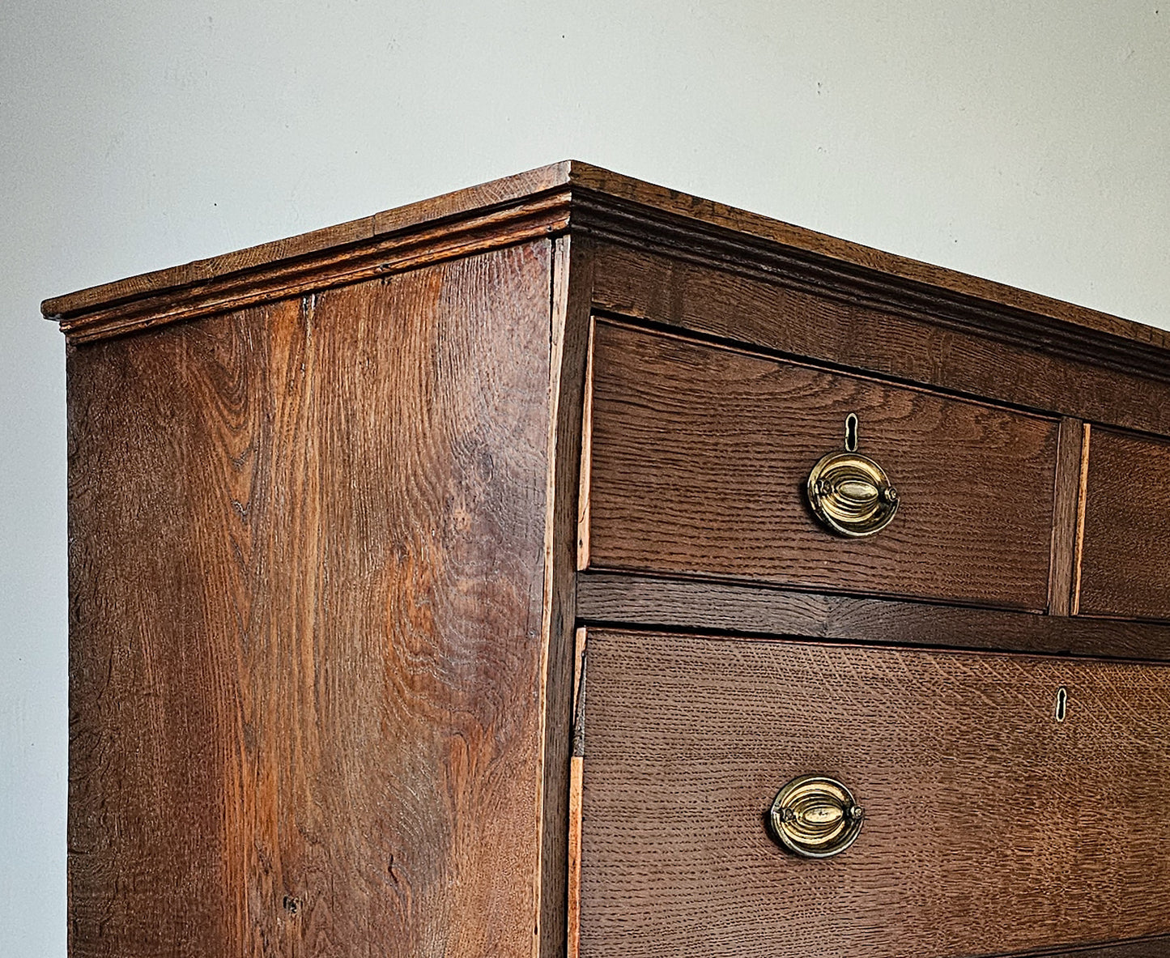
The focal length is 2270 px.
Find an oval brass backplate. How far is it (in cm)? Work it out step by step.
Position in the image: (815, 816)
Edge pixels: (771, 810), (860, 825)
Apparent span = √((860 − 771)² + (825 − 810)²) = 90 px
True span ≈ 7.2 cm
Depth = focal length × true span / apparent span = 2270 × 7.2 / 90 = 181.6 cm
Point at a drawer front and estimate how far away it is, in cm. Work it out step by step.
Position in the image: (756, 461)
Edge pixels: (588, 436), (1051, 521)
Apparent span = √((1051 − 588)² + (521 − 436)²) = 471 px
True span ≈ 37.2 cm
Depth = focal length × true span / apparent span = 2270 × 37.2 / 471 = 179.3 cm
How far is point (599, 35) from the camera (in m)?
2.66
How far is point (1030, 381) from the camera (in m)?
2.01
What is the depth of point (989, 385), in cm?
196.4
